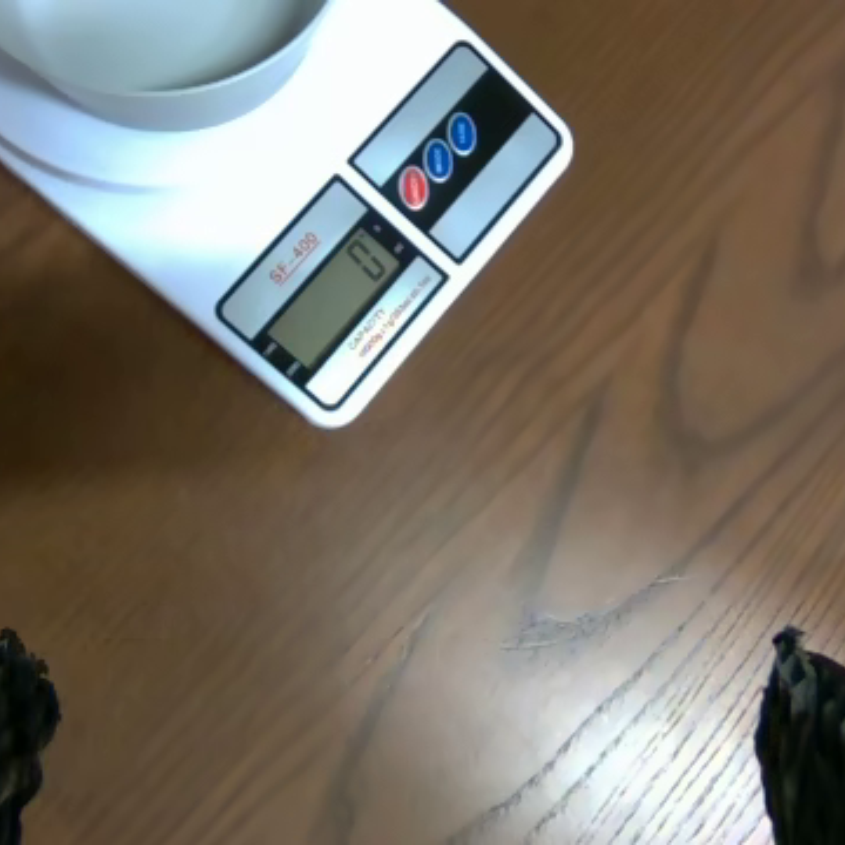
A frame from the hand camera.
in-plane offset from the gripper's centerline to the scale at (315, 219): left 3.4 cm and up 1.7 cm
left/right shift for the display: left 3.2 cm
